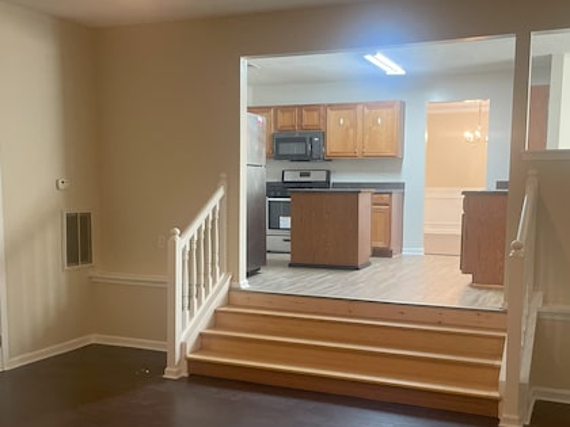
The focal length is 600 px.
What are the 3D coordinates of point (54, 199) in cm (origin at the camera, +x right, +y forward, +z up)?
(-206, 545, 12)

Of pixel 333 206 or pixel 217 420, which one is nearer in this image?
pixel 217 420

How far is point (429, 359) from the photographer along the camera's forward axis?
4.15 m

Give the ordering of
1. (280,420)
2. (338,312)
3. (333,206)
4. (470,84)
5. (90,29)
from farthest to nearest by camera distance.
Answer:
1. (470,84)
2. (333,206)
3. (90,29)
4. (338,312)
5. (280,420)

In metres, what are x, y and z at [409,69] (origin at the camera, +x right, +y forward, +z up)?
(1.64, 7.93, 1.88)

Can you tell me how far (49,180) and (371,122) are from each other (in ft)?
15.2

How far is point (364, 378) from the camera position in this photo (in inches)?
164

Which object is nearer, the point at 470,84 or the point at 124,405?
the point at 124,405

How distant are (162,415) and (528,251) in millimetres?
2718

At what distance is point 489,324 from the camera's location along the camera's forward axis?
4332mm

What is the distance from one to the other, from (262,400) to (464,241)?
2780 millimetres

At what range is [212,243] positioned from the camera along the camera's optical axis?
5.29 m

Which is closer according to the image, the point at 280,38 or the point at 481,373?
the point at 481,373

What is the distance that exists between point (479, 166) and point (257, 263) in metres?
5.12

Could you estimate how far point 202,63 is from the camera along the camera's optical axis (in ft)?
17.8

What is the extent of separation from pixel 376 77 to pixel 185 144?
3.98 meters

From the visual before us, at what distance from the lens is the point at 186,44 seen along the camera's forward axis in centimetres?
548

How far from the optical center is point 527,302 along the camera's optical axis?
160 inches

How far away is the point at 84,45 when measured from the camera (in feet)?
18.8

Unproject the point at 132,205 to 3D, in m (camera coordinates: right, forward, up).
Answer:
(-1.45, 5.77, 0.07)

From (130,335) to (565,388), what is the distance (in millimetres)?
3811

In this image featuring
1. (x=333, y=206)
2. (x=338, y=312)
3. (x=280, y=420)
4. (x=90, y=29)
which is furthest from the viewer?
(x=333, y=206)

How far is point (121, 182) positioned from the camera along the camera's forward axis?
5.81 metres
